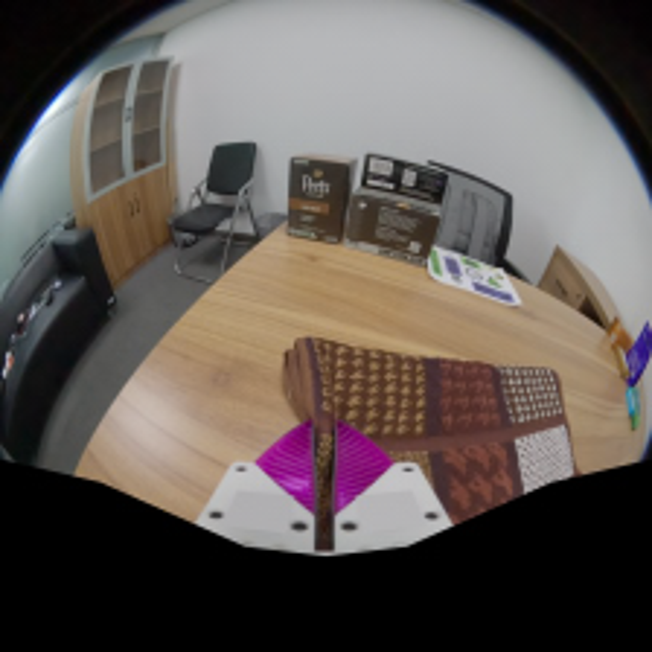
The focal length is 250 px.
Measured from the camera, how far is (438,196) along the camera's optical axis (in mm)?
325

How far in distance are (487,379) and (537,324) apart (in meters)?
0.234

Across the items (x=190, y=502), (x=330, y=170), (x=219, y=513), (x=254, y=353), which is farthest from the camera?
(x=330, y=170)

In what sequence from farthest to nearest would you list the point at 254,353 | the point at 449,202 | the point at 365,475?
the point at 449,202 > the point at 254,353 > the point at 365,475

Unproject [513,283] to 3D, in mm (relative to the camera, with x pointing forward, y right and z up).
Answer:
(422, 393, 87)

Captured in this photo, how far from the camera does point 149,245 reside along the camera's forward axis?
163.7 centimetres

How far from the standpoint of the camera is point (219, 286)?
0.318 m

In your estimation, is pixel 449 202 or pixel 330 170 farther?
pixel 449 202

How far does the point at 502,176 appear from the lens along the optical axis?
1043 millimetres

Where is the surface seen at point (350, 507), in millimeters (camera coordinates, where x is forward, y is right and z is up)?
(72, 9, -64)

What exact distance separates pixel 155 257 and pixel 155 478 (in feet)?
7.025

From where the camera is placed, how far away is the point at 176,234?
1.758 m

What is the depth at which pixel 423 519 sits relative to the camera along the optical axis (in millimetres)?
61

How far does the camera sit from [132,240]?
142.7 cm

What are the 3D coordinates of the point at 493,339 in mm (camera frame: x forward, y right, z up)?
(295, 229, -19)

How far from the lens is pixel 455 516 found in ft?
0.408

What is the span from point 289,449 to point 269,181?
1775 mm

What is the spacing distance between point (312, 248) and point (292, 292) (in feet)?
0.399

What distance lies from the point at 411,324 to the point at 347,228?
199 millimetres

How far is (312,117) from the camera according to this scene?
45.10 inches

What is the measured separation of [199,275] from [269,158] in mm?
915

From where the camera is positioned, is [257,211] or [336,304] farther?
[257,211]

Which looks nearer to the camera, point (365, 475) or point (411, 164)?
point (365, 475)
